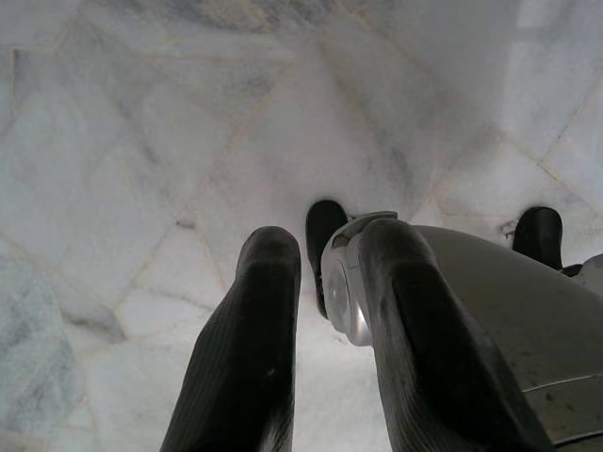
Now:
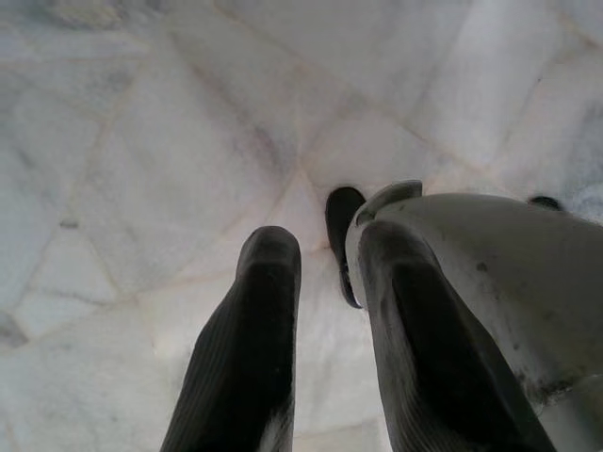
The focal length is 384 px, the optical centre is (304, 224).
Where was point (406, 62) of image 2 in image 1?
[548, 101]
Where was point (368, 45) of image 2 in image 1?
[514, 80]
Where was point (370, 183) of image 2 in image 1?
[497, 215]
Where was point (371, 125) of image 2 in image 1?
[505, 159]
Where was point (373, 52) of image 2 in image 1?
[517, 87]
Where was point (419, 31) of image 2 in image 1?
[565, 72]
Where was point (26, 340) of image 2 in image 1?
[125, 337]
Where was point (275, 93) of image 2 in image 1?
[416, 117]
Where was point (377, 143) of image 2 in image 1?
[508, 177]
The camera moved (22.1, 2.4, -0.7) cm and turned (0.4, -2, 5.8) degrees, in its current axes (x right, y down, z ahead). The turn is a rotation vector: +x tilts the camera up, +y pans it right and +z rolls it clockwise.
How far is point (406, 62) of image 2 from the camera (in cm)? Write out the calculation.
In image 1: (548, 101)
Lens distortion: small
Corrected for the turn = (548, 101) rotated by (-0.4, 2, -5.8) degrees = (553, 76)
Parallax in x = 553 - 406 = 147 px
Pixels from centre = 553 - 304 = 249 px
Depth = (focal length · move right - pixels from centre · move ahead) / parallax = (384 · 22.1 - 249 · (-0.7)) / 147 = (8486.4 - (-174.3)) / 147 = 8660.7 / 147 = 58.9 cm
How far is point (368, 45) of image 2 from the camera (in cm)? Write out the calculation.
In image 1: (514, 80)
Lens distortion: small
Corrected for the turn = (514, 80) rotated by (-0.4, 2, -5.8) degrees = (515, 59)
Parallax in x = 515 - 368 = 147 px
Pixels from centre = 515 - 304 = 211 px
Depth = (focal length · move right - pixels from centre · move ahead) / parallax = (384 · 22.1 - 211 · (-0.7)) / 147 = (8486.4 - (-147.7)) / 147 = 8634.1 / 147 = 58.7 cm
